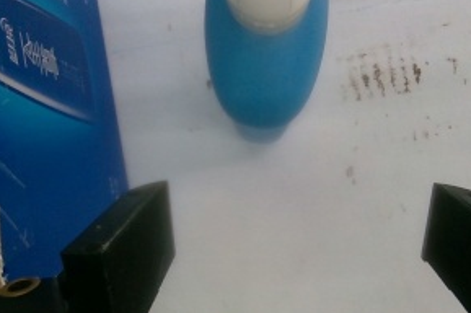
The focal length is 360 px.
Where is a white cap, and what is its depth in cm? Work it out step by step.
Pixel: (268, 13)
Edge pixels: (235, 14), (302, 14)
Size in the image = 302 - 235 = 67 px
Actual size: about 2.4 cm
Depth = focal length * actual size / size in the image = 360 * 2.4 / 67 = 12.9 cm
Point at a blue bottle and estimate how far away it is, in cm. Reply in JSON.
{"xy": [263, 56], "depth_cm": 13.7}
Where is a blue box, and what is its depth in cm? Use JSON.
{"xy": [36, 77], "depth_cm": 19.5}
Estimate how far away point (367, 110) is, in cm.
31.0
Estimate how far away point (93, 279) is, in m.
0.070
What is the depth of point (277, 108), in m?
0.156
